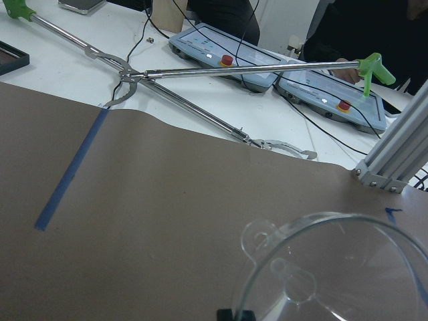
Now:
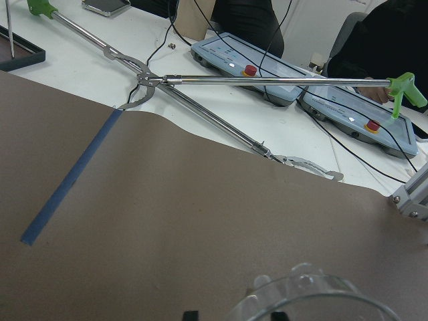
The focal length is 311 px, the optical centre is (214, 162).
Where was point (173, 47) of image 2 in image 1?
[151, 41]
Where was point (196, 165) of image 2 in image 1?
[179, 154]
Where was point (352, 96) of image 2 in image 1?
[326, 78]
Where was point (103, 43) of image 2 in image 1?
[84, 43]
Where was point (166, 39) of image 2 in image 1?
[144, 33]
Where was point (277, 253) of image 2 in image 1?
[252, 224]
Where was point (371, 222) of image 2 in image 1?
[336, 193]
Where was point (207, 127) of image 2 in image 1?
[189, 117]
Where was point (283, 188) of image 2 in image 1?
[257, 169]
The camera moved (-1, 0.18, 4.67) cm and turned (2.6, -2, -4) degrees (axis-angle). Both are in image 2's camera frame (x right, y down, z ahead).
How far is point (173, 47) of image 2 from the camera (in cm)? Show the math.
Match in image 1: (151, 41)
Lens distortion: small
Corrected for the turn = (151, 41) rotated by (-2.6, 2, 4) degrees = (171, 54)
Shift in y = 54 - 47 = 7 px, too small to triangulate
Depth by eye ~ 80.7 cm
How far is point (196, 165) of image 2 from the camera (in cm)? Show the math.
Match in image 1: (179, 154)
Lens distortion: small
Corrected for the turn = (179, 154) rotated by (-2.6, 2, 4) degrees = (190, 166)
Shift in x = 190 - 196 = -6 px, too small to triangulate
Depth by eye ~ 35.1 cm
